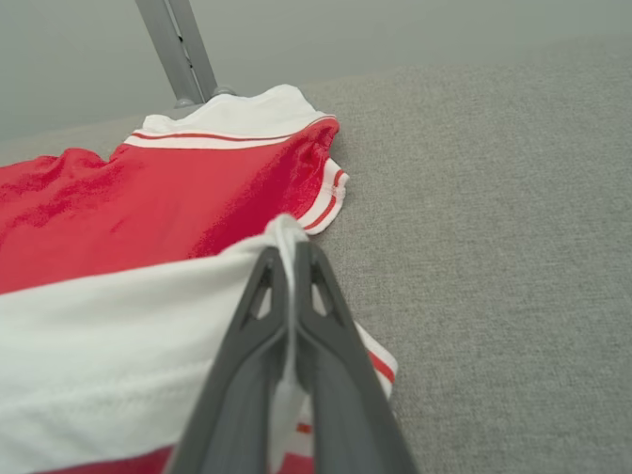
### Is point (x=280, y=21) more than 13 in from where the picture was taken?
yep

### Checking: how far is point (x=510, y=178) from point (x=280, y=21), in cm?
about 52.4 cm

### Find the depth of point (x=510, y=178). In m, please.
about 0.261 m

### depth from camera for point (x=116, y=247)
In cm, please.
about 25.8 cm

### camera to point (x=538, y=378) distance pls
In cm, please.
about 18.1 cm

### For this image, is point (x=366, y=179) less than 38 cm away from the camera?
yep

